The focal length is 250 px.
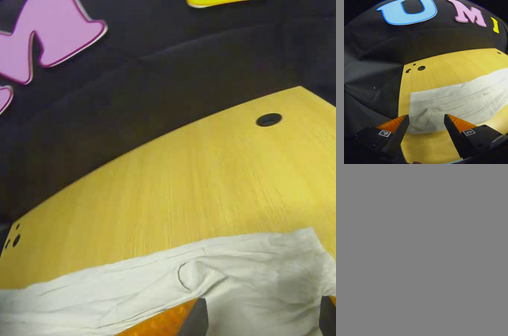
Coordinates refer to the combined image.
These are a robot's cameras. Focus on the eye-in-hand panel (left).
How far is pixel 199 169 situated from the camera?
37.6 centimetres

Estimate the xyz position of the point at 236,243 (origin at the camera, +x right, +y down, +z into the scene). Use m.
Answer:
(0.068, 0.087, 0.226)

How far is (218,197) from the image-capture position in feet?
1.01

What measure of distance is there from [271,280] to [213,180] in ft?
0.63

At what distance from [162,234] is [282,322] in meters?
0.20

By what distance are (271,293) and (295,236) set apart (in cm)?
6.7

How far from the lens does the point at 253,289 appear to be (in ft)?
0.58

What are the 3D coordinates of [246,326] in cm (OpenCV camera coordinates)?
(5.3, 14.9, 15.0)

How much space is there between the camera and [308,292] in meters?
0.15

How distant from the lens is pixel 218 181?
1.090 feet

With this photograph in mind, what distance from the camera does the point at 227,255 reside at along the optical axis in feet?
0.72

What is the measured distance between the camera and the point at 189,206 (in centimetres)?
32.2

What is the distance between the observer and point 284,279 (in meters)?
0.17

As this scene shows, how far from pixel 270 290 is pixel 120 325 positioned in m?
0.17

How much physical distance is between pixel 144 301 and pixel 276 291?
0.467 feet

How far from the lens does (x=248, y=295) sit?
0.568 feet

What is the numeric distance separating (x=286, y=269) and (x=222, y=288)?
63 mm

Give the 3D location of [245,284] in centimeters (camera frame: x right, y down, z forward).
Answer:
(6.3, 11.9, 18.3)

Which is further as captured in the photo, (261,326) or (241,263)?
(241,263)
